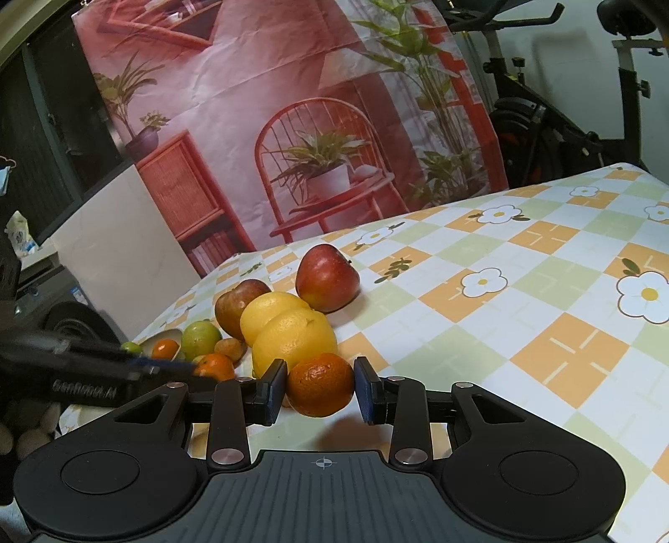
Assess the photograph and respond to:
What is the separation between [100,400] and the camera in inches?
4.72

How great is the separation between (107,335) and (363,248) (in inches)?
49.99

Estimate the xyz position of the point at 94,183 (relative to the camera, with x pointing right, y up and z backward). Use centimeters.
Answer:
(-108.6, 52.0, -115.2)

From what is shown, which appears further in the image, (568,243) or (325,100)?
(325,100)

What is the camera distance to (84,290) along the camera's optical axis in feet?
3.86

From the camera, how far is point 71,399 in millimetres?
109

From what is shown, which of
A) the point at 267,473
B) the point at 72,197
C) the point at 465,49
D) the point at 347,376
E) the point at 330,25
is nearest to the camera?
the point at 267,473

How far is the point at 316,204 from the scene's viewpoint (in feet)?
3.24

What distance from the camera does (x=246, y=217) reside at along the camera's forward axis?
0.95 meters

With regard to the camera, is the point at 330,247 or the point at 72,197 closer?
the point at 330,247

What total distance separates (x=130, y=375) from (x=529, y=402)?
8.19 inches

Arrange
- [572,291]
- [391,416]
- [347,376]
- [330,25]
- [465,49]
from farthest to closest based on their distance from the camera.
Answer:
[465,49]
[330,25]
[572,291]
[347,376]
[391,416]

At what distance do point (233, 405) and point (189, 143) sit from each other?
972mm

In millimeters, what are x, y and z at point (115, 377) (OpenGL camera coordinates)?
(-102, -43, -127)

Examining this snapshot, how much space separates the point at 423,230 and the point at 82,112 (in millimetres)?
1678

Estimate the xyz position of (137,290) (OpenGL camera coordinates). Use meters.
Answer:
(-0.822, 0.005, -1.242)

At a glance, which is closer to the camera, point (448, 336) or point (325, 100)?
point (448, 336)

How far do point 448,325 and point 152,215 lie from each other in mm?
1277

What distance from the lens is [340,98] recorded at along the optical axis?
0.87 m

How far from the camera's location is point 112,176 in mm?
1077

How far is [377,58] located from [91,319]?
4.998ft

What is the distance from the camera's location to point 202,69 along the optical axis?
751 millimetres

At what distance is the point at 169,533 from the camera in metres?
0.03
